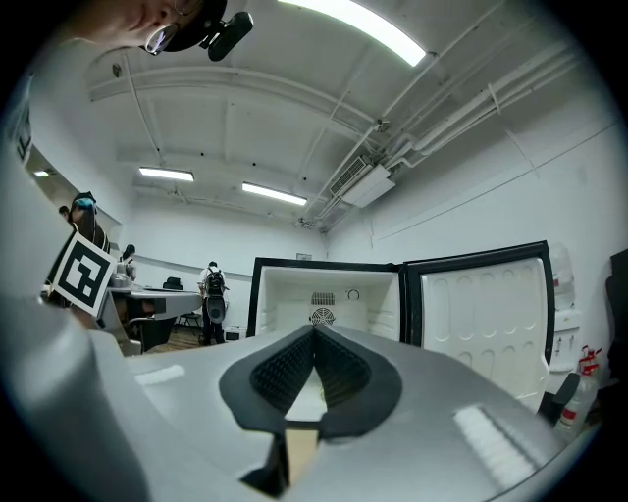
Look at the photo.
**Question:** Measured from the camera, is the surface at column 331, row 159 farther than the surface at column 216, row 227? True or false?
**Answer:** false

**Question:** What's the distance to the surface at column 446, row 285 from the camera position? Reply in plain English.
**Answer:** The camera is 0.3 m from the surface at column 446, row 285.

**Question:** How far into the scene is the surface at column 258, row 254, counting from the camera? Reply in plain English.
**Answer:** Depth: 3.7 m.

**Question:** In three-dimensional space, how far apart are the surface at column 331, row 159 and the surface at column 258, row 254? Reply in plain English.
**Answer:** Roughly 2.8 m in a straight line.

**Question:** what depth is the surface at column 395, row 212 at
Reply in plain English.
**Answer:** Estimated at 2.4 m.

